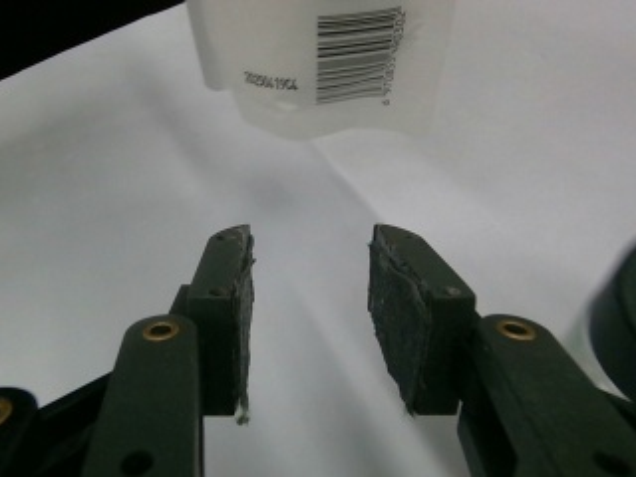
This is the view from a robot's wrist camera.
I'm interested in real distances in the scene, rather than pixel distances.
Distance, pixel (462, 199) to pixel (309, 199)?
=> 6.7 cm
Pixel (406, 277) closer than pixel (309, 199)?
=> yep
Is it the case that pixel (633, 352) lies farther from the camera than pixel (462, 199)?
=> nope
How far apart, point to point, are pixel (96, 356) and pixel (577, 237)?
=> 19.4 cm
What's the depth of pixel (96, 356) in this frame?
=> 16.6 cm
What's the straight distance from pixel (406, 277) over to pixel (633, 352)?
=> 3.5 cm
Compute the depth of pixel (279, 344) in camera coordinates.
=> 16.1 cm
